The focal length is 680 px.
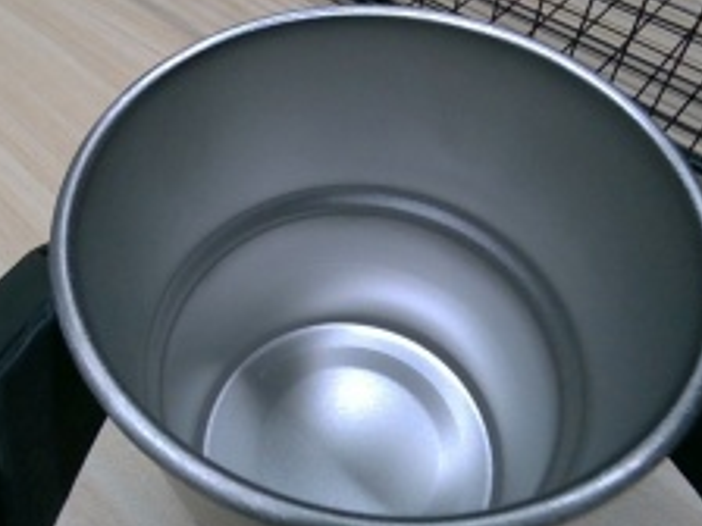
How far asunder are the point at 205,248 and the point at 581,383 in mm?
57

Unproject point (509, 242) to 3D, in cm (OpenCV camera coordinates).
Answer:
(2.4, -0.3, 10.4)

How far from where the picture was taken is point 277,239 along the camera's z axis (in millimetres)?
116

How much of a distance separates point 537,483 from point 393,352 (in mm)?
40

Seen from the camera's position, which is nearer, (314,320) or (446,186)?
(446,186)

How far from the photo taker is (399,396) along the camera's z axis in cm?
12.6

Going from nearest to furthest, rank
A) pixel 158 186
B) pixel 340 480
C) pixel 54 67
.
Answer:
pixel 158 186
pixel 340 480
pixel 54 67

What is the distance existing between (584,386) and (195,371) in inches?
2.34

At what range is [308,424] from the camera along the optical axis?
0.399ft

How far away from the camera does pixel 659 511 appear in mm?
148

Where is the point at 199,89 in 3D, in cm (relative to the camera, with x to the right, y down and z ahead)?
(-2.0, -2.3, 8.6)

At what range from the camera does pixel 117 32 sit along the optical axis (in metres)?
0.233

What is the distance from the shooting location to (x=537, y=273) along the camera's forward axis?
0.335ft

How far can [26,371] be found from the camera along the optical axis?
0.212ft

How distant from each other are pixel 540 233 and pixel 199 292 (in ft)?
0.171

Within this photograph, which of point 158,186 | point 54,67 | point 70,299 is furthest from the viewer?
point 54,67

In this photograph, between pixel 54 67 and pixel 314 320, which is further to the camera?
pixel 54 67

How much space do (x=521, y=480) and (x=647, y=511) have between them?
0.197ft

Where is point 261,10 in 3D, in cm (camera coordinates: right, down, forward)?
(-3.3, -9.2, 24.1)

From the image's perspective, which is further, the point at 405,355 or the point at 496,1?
the point at 496,1

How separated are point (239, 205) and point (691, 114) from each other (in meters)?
0.167

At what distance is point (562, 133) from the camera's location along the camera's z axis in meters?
0.088

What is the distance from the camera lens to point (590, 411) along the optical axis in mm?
90
